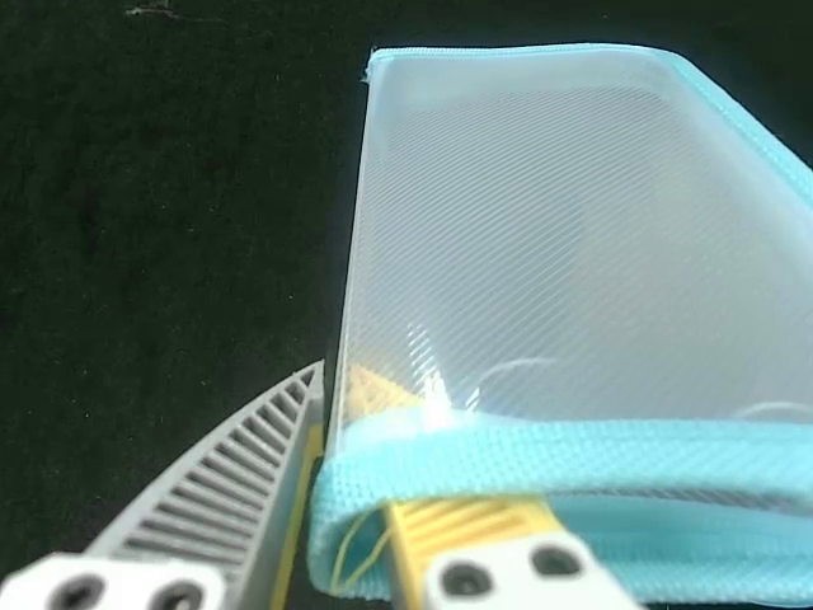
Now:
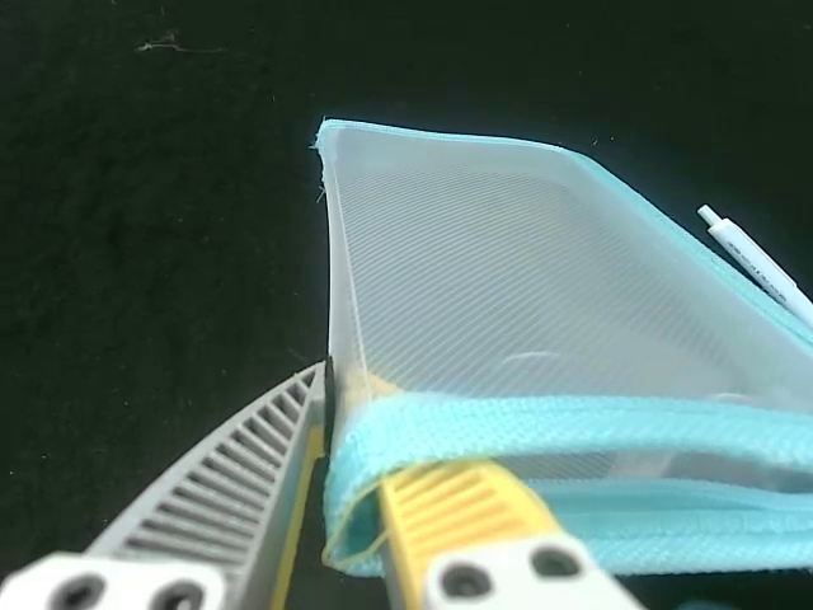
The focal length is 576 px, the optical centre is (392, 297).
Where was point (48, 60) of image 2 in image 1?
[25, 21]
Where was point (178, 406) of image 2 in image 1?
[148, 422]
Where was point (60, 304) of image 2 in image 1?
[17, 297]
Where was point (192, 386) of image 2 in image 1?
[166, 400]
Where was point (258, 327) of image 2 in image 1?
[247, 334]
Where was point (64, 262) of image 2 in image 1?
[25, 248]
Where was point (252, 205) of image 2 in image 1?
[246, 194]
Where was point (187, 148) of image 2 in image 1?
[176, 126]
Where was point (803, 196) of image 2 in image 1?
out of view
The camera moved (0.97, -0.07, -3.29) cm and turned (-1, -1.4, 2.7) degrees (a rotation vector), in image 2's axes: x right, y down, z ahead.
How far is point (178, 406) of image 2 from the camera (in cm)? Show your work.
Match in image 1: (148, 422)
Lens distortion: small
Corrected for the turn = (148, 422) rotated by (1, 1.4, -2.7) degrees = (171, 421)
Parallax in y = 421 - 406 = 15 px
Pixels from centre = 421 - 297 = 124 px
Depth = (focal length · move down - pixels from centre · move ahead) / parallax = (576 · (-0.07) - 124 · (-3.29)) / 15 = (-40.32 - (-407.96)) / 15 = 367.64 / 15 = 24.5 cm
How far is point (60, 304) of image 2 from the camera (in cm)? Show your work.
Match in image 1: (17, 297)
Lens distortion: small
Corrected for the turn = (17, 297) rotated by (1, 1.4, -2.7) degrees = (37, 304)
Parallax in x = 37 - 60 = -23 px
Pixels from centre = 37 - 392 = -355 px
Depth = (focal length · move right - pixels from centre · move ahead) / parallax = (576 · 0.97 - (-355) · (-3.29)) / (-23) = (558.72 - 1167.95) / (-23) = -609.23 / (-23) = 26.5 cm
